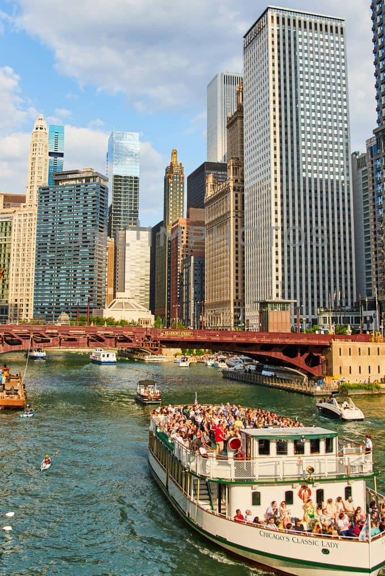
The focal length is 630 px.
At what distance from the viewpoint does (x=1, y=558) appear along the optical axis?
35874 millimetres

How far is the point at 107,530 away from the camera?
40.2 meters

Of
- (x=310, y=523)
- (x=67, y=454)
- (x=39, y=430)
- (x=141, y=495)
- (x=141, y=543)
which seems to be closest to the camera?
(x=310, y=523)

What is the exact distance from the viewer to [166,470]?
47945 millimetres

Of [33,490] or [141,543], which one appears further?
[33,490]

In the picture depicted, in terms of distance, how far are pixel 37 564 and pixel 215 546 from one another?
9.80 metres

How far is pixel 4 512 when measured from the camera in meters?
43.4

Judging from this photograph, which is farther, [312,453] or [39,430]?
[39,430]

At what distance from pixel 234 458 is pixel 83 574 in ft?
32.5

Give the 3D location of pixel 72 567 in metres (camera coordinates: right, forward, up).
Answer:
(-6.36, 34.74, -14.79)

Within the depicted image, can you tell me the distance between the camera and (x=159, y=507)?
45082 millimetres

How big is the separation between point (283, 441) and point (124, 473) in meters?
20.3

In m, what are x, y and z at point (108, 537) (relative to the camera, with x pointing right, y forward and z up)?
(-5.00, 39.10, -14.91)

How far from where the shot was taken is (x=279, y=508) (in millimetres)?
34382

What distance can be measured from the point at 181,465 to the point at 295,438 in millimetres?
9110

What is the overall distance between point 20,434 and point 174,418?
22.0m

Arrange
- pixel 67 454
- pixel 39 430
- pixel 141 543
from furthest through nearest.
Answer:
pixel 39 430
pixel 67 454
pixel 141 543

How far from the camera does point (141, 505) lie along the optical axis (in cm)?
4520

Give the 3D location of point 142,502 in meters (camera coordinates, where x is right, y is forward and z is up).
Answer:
(-3.55, 45.86, -15.12)

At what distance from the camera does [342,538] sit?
30.4 metres

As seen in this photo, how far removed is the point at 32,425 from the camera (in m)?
73.7

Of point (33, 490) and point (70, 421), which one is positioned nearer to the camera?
point (33, 490)

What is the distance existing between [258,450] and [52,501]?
16876mm
